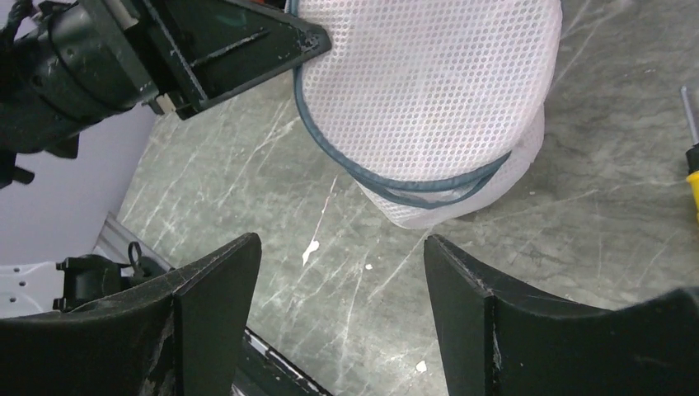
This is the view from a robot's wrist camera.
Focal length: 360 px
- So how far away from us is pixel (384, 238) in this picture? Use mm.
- 373 millimetres
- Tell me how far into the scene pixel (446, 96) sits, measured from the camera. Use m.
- 0.192 metres
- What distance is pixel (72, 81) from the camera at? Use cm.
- 19.3 centimetres
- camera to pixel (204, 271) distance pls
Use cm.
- 9.9 centimetres
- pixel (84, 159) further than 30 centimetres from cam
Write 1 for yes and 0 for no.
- 1
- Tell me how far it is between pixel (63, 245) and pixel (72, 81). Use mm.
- 661 millimetres
